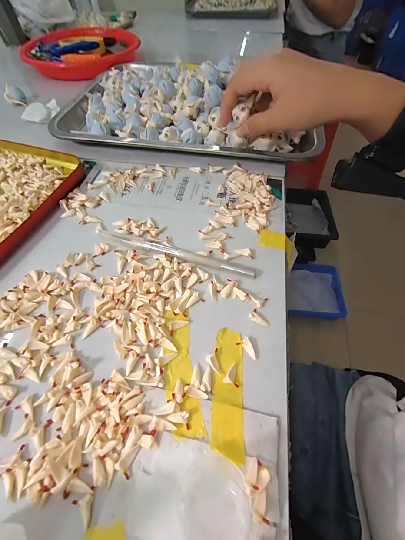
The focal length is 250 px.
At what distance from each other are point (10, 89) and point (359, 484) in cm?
67.3

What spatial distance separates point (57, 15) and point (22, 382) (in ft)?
2.424

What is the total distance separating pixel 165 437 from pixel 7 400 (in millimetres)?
108

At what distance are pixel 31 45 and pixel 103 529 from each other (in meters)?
0.704

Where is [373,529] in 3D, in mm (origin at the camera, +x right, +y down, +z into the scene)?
(147, 224, 211)

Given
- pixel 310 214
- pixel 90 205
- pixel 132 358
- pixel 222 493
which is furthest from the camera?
pixel 310 214

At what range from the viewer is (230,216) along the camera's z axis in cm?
25.5

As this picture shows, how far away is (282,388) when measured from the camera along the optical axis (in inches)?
6.61

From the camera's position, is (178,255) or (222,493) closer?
(222,493)

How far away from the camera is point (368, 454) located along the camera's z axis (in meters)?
0.248

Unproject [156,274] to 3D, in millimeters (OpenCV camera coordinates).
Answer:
(-40, 4, 215)

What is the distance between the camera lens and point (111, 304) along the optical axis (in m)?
0.195

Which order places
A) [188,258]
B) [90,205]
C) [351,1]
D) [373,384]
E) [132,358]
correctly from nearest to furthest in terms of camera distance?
[132,358]
[188,258]
[90,205]
[373,384]
[351,1]

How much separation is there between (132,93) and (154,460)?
433mm

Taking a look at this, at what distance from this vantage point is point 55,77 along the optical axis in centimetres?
44.4

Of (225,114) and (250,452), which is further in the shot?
(225,114)

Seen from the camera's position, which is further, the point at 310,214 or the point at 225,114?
the point at 310,214

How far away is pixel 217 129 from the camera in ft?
0.997

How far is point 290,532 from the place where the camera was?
0.129 meters

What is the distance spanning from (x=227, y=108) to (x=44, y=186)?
220 millimetres

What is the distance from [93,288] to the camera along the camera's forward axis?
0.685 feet

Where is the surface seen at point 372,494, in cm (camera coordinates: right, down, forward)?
(15.7, 20.7, 22.5)

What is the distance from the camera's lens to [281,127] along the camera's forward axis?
0.250 m
